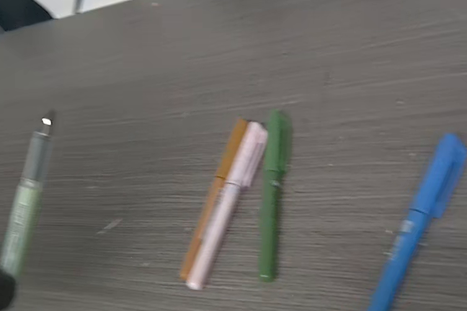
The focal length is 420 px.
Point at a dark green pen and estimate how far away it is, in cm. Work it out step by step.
Position in the image: (276, 160)
Edge pixels: (263, 280), (281, 111)
Size in the image = √((281 − 263)² + (280 − 111)²) = 170 px
Actual size ≈ 13.5 cm
Depth = focal length × actual size / size in the image = 420 × 13.5 / 170 = 33.4 cm
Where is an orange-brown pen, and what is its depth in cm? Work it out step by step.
Position in the image: (239, 129)
Edge pixels: (180, 278), (243, 118)
Size in the image = √((243 − 180)² + (278 − 118)²) = 172 px
Actual size ≈ 13.7 cm
Depth = focal length × actual size / size in the image = 420 × 13.7 / 172 = 33.5 cm
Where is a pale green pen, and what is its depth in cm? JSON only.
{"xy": [23, 214], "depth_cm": 23.9}
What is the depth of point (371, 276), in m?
0.259
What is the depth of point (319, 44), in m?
0.390
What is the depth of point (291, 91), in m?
0.371
